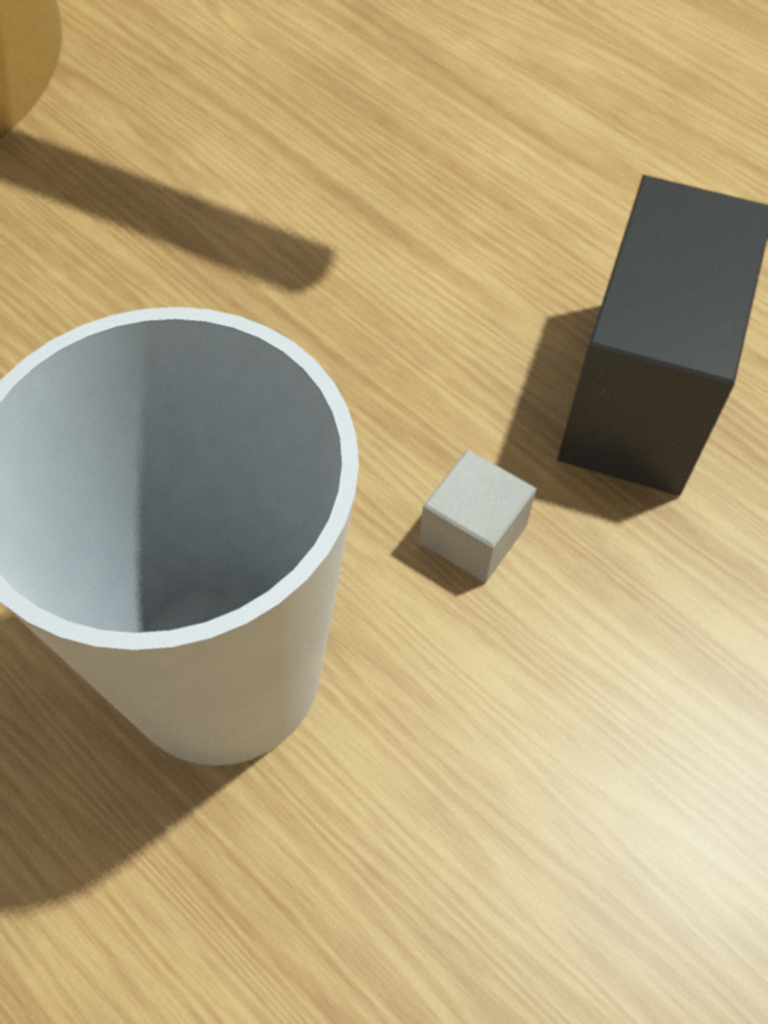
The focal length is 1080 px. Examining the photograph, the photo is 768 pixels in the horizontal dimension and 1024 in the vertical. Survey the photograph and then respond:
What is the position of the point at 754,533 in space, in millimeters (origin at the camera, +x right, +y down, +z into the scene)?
(107, 6, 314)

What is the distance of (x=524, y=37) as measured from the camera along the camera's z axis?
1.390 feet

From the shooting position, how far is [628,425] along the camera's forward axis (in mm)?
299

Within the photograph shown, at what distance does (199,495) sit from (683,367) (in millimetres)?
125

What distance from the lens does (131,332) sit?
22.0 cm

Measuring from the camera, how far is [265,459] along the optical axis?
0.248 metres

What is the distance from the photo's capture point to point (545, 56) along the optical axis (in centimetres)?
41.8

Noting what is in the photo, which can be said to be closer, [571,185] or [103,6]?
[571,185]

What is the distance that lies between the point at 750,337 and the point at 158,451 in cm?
20.2

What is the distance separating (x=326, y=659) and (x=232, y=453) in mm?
71

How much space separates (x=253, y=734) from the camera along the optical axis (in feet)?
0.844

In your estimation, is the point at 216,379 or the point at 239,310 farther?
the point at 239,310

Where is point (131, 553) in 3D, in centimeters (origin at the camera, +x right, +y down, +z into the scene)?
(-6.3, 1.0, 27.0)

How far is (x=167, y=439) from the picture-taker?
0.248 m

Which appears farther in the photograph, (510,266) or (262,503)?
(510,266)

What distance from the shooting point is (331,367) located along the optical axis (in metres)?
0.343

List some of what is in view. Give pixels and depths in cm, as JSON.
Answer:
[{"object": "cube", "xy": [476, 515], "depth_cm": 29.0}, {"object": "box", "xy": [667, 335], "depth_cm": 27.8}]

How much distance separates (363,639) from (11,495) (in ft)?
0.367
